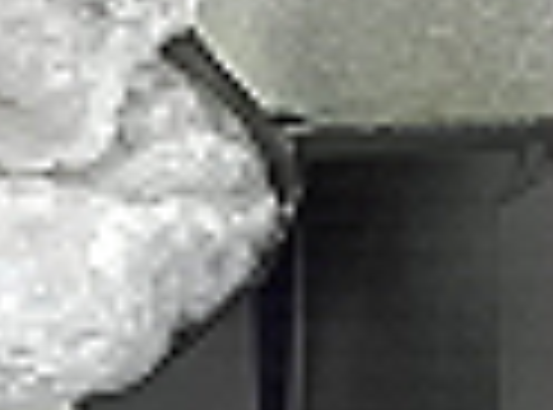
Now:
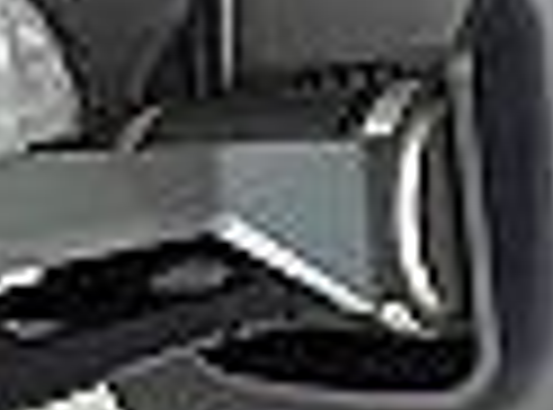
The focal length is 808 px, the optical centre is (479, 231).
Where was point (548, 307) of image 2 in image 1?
out of view
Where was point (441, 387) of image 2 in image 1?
out of view
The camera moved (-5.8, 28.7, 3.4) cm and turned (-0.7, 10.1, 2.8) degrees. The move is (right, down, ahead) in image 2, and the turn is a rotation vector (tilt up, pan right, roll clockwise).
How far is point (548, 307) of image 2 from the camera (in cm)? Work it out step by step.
Same point in image 1: out of view, so can't triangulate
Depth: about 39.7 cm
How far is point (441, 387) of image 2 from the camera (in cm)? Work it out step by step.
Same point in image 1: out of view, so can't triangulate
Depth: about 41.2 cm
